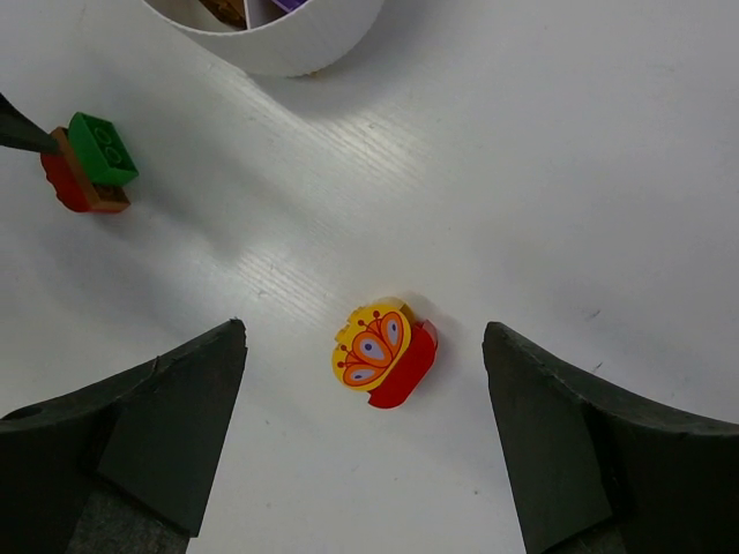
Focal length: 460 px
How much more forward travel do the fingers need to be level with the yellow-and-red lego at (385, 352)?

about 70 mm

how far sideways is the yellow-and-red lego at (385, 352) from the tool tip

9 mm to the right

